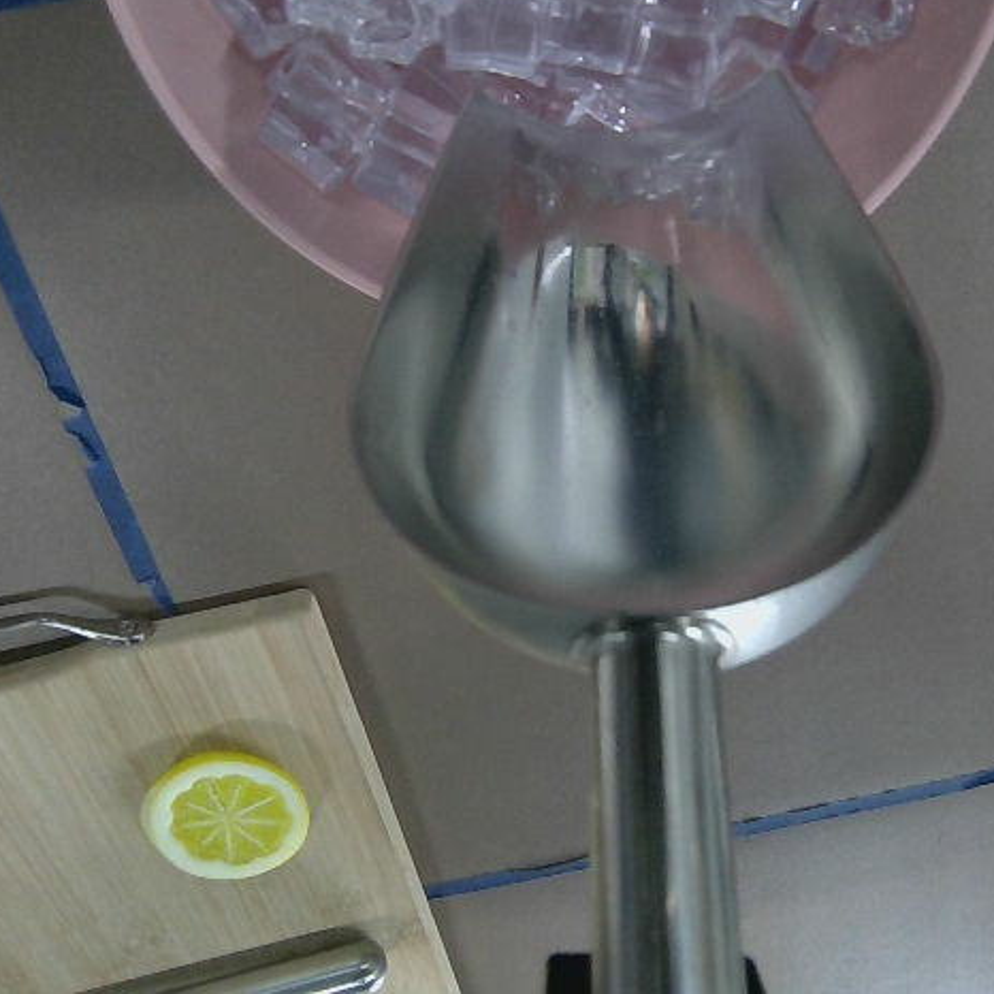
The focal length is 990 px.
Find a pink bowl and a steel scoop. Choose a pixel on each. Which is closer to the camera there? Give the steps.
Pink bowl: pixel (890, 99), depth ≈ 24.5 cm
Steel scoop: pixel (643, 417), depth ≈ 12.4 cm
Compare the depths: 12.4 < 24.5
Answer: steel scoop
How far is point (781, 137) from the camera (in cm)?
14.7
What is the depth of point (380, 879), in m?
0.439
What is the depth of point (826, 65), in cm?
25.9
